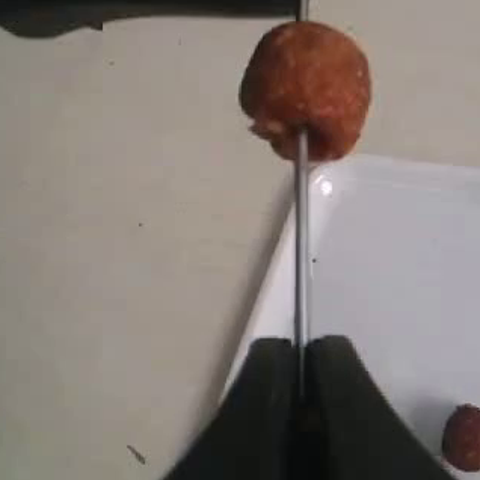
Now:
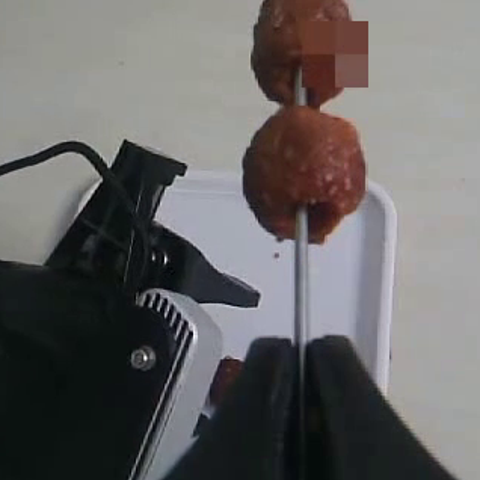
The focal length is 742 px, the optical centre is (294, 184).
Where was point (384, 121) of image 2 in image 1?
out of view
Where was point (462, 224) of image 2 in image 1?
out of view
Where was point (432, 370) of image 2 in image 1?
out of view
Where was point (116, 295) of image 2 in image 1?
moved
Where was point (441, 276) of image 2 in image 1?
out of view
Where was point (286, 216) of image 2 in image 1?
moved
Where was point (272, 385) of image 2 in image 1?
on the gripper
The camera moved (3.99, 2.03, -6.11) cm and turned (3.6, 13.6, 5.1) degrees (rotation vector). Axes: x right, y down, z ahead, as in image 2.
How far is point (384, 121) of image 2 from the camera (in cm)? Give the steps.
Same point in image 1: out of view, so can't triangulate
Depth ≈ 47.6 cm
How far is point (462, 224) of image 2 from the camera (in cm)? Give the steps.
Same point in image 1: out of view, so can't triangulate
Depth ≈ 42.5 cm
